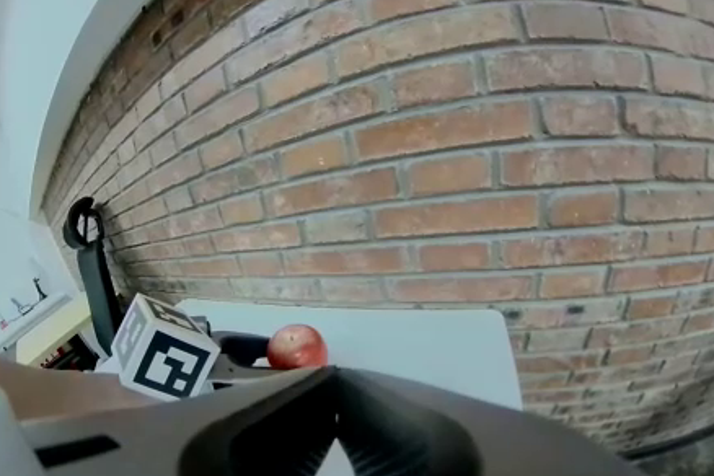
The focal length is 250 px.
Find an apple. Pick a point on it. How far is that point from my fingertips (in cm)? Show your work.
Where the fingertips would meet: at (333, 367), depth ≈ 10.7 cm
Apple: at (295, 348), depth ≈ 28.6 cm
Forward = object depth − fingertip depth = 28.6 − 10.7 = 17.9 cm
Right of the fingertips ≈ -5.8 cm
Down from the fingertips ≈ 6.5 cm
Total distance = √(forward² + right² + down²) = √(17.9² + (-5.8)² + 6.5²) = 19.9 cm
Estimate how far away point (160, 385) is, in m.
0.162
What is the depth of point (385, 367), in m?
0.316
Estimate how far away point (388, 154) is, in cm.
31.2
